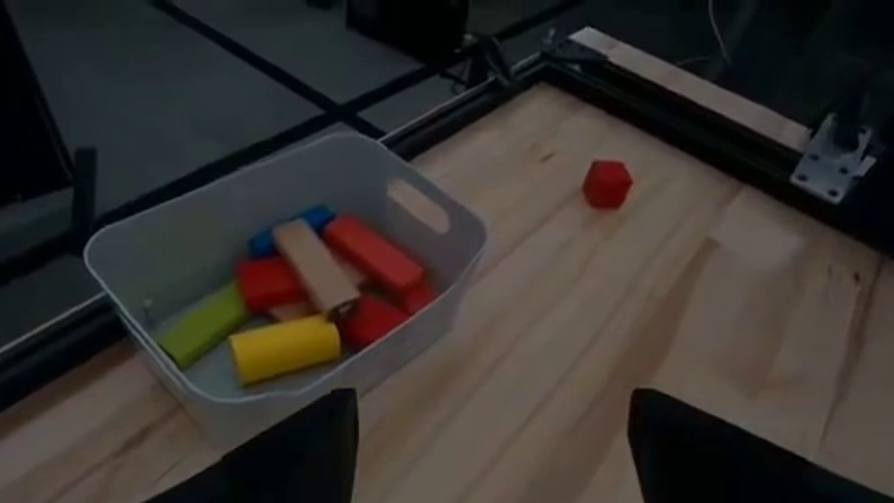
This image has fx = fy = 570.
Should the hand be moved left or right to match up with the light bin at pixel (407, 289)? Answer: left
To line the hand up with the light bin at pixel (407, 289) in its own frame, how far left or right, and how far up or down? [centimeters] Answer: 3.8 cm to the left, 5.2 cm down
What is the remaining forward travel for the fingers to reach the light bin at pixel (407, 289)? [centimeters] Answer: 26.2 cm
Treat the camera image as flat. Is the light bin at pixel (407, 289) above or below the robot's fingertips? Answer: above
